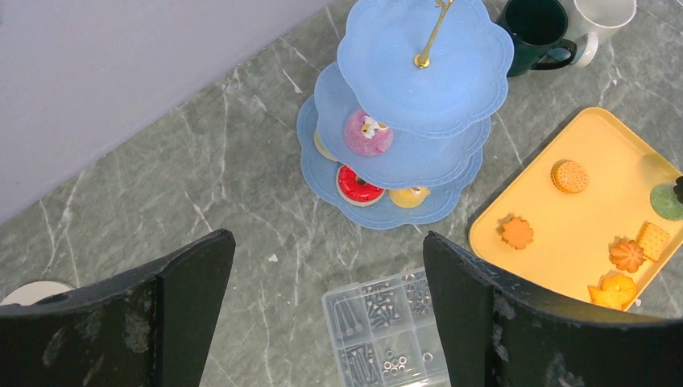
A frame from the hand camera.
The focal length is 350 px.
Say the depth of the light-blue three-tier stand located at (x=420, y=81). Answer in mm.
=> 311 mm.
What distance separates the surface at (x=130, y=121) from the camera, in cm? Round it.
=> 49 cm.
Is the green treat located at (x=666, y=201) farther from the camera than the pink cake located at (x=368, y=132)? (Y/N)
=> Y.
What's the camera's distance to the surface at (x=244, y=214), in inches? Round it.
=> 19 in.
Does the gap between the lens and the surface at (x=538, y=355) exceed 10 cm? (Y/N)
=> N.
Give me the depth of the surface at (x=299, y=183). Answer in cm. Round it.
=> 50 cm.
